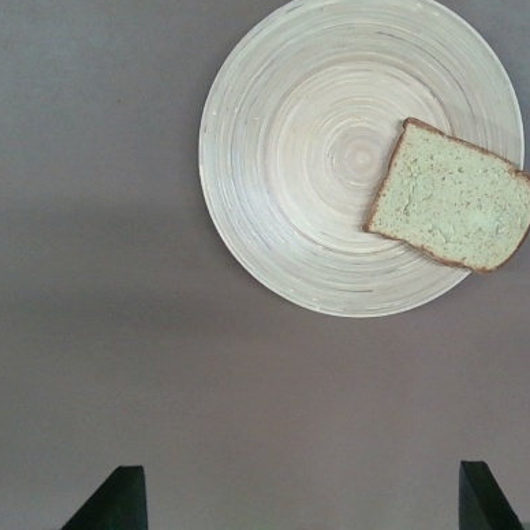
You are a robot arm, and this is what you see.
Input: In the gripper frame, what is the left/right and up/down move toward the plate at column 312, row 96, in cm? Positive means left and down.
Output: 1.6, -20.0
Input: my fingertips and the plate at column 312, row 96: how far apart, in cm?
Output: 40.9
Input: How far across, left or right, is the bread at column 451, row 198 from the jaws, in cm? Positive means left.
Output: -11.4
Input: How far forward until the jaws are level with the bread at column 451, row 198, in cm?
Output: 34.0
